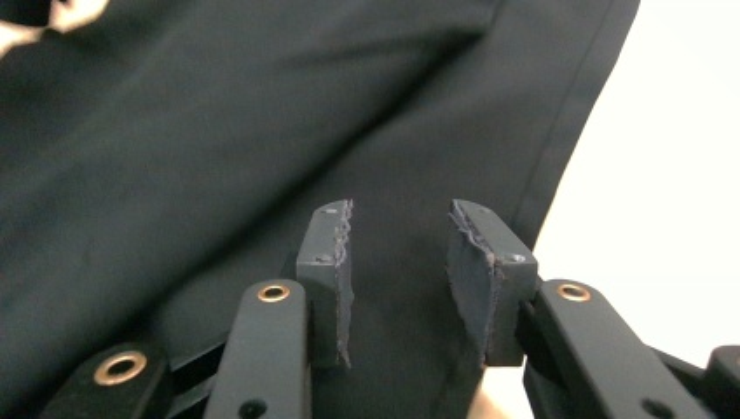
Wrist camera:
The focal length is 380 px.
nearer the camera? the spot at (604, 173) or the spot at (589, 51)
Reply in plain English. For the spot at (604, 173) versus the spot at (589, 51), closer to the camera is the spot at (604, 173).
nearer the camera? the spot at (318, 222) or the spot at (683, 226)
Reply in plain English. For the spot at (318, 222) versus the spot at (683, 226), closer to the camera is the spot at (318, 222).
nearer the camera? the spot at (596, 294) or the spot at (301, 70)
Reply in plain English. For the spot at (596, 294) versus the spot at (301, 70), closer to the camera is the spot at (596, 294).
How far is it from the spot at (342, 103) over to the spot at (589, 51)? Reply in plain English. The segment joining the spot at (342, 103) and the spot at (589, 51) has a length of 111 mm.
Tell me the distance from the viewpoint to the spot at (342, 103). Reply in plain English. The camera sees the spot at (342, 103) at a depth of 160 mm.
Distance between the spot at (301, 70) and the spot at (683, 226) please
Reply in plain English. A straight line from the spot at (301, 70) to the spot at (683, 226) would be 159 mm long.
